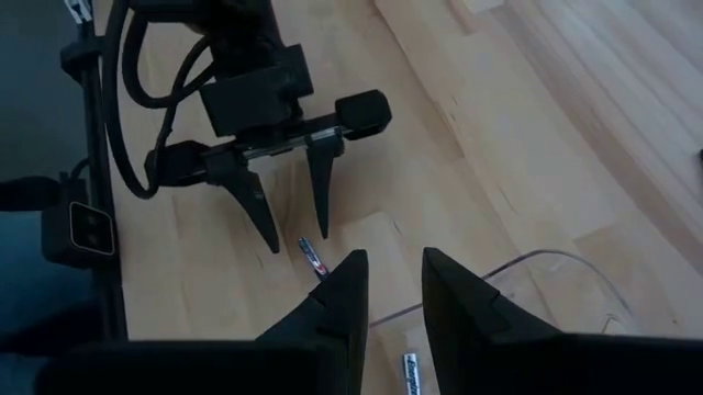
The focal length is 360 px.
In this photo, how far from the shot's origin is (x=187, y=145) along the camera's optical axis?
26.9 cm

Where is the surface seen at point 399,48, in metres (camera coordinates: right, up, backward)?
(0.049, 0.166, -0.394)

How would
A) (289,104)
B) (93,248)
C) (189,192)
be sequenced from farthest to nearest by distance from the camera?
1. (189,192)
2. (93,248)
3. (289,104)

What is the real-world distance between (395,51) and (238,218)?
0.803 ft

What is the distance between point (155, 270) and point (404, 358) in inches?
9.05

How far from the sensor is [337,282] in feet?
0.261

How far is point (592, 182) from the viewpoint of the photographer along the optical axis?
319 mm

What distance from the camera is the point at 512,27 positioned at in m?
0.393

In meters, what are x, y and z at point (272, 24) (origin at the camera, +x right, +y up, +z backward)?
(-0.064, 0.137, -0.278)

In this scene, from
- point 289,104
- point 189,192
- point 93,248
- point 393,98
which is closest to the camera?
point 289,104

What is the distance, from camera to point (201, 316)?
0.987 ft

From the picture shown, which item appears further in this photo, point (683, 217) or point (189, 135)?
point (189, 135)

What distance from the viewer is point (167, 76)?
1.331 feet

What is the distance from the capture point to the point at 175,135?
37.3cm

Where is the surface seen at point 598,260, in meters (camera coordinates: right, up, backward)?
(0.201, -0.050, -0.293)

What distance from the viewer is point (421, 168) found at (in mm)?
337

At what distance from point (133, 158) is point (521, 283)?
388mm

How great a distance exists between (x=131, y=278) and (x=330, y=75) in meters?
0.278

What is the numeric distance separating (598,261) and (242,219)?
12.15 inches

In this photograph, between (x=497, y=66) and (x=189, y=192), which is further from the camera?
(x=497, y=66)

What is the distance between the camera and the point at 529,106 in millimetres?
353

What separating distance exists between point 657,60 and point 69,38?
0.672m

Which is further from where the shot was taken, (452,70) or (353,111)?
(452,70)
